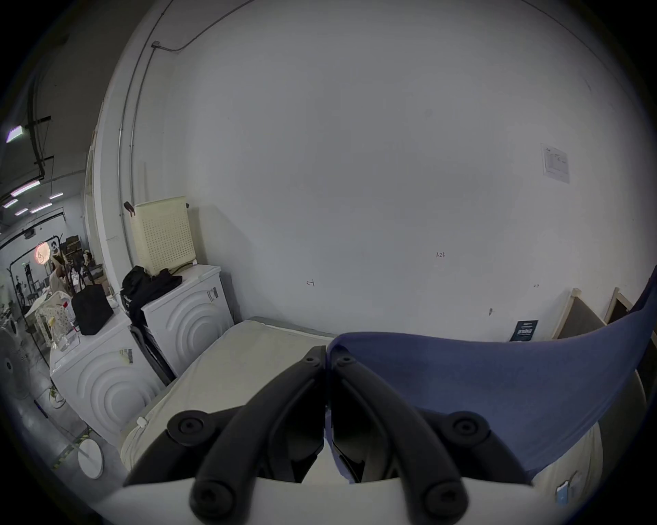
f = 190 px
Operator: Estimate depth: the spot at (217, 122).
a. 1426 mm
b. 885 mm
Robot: b.
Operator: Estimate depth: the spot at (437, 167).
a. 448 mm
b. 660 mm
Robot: b.
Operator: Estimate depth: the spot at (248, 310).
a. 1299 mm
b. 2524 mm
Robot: a.
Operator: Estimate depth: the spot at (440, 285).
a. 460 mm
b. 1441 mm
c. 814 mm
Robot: c.
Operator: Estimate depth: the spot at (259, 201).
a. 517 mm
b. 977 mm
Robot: b.
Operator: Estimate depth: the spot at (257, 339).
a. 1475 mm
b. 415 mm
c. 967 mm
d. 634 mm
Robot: c.
